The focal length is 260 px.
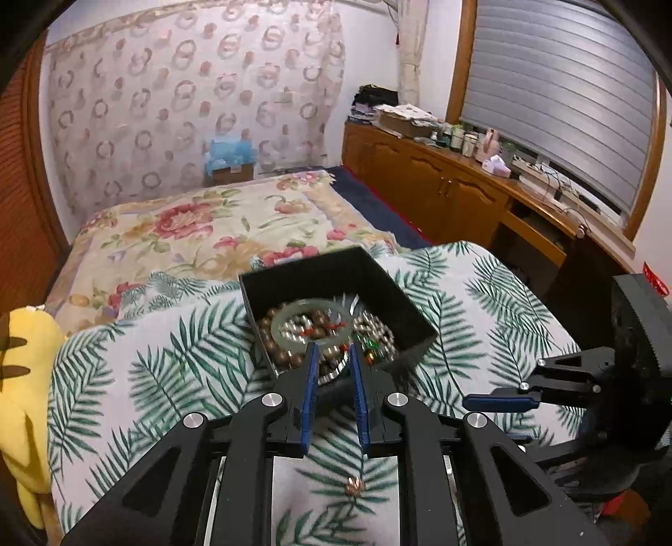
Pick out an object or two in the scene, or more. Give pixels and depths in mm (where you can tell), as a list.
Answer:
- black box (336, 289): 277 mm
- pale green bangle (311, 321)

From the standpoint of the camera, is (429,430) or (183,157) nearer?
(429,430)

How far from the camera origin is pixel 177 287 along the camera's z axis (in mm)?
599

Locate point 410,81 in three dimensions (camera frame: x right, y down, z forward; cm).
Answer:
(58.1, -160.4, 148.9)

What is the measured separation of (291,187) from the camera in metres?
1.177

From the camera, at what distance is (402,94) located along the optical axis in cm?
159.1

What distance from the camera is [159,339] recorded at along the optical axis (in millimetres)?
215

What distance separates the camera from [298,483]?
0.483ft

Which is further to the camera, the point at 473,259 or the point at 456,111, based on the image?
the point at 456,111

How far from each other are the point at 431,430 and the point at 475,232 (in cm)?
142.3

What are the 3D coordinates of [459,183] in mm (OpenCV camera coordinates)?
(682, -565, 1228)

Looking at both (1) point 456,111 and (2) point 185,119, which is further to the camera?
(1) point 456,111

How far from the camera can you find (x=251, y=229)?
0.895 metres

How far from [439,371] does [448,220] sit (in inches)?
53.20

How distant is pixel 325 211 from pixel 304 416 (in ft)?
3.364

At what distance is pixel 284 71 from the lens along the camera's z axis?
4.517ft

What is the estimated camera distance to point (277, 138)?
173.5cm

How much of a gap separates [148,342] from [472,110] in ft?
6.905
